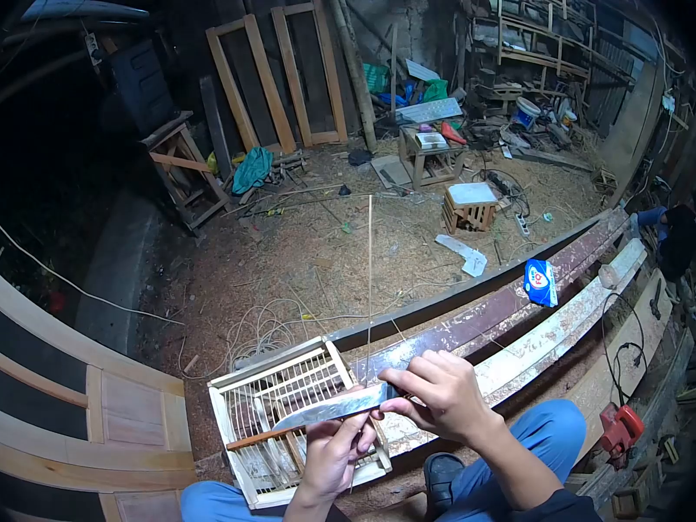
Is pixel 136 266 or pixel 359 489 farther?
pixel 136 266

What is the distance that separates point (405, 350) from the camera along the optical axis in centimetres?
69.7

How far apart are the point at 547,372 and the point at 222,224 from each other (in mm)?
2267

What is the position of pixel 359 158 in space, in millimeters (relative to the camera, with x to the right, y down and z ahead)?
(103, -851, 2102)

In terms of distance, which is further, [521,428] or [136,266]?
[136,266]

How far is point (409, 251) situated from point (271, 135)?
1.635m

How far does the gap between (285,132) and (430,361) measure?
2372mm

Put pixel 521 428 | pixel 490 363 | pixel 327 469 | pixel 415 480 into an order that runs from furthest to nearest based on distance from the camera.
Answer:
pixel 415 480
pixel 490 363
pixel 521 428
pixel 327 469

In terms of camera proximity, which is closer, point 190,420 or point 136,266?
point 190,420

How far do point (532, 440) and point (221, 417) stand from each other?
1.551 feet

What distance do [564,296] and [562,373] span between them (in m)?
0.526

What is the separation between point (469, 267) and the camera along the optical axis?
143.0cm

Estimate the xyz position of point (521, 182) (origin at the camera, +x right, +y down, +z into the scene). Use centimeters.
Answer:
(142.5, -63.8, 178.0)

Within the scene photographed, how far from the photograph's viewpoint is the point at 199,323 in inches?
55.31

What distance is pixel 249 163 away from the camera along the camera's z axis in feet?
6.420

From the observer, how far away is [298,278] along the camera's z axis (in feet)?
5.028

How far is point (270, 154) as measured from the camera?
1.988 m

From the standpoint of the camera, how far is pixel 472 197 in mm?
1361

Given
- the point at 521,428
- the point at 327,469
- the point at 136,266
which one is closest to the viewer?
the point at 327,469

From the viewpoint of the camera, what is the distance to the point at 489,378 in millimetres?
616

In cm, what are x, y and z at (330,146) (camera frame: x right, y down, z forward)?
(-15.3, -103.2, 225.6)

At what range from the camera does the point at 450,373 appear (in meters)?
0.249

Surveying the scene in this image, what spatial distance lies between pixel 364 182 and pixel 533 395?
1.761 m
